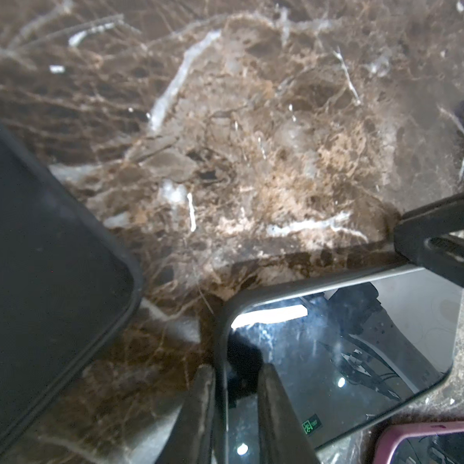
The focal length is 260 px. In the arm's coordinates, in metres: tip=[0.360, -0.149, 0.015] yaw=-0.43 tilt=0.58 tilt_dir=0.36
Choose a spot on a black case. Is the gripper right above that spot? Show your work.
Black case: at (5, 285)
Where the gripper would land: (232, 382)
Gap right in the image ≈ -0.064 m
Gap up in the image ≈ 0.039 m
Image right, in the arm's axes = (cos(yaw), sin(yaw)) = (cos(-0.43), sin(-0.43)) = (0.909, -0.417)
Image up, in the arm's axes = (-sin(yaw), cos(yaw)) = (0.417, 0.909)
Move = gap right * image right + gap up * image up = -0.064 * (0.909, -0.417) + 0.039 * (0.417, 0.909) = (-0.042, 0.062) m
New position = tip + move = (0.360, -0.149) + (-0.042, 0.062) = (0.318, -0.087) m
Distance to move = sqrt((-0.042)^2 + 0.062^2) = 0.075 m
Lined up (within 0.02 m)? 0.075 >= 0.02, so no
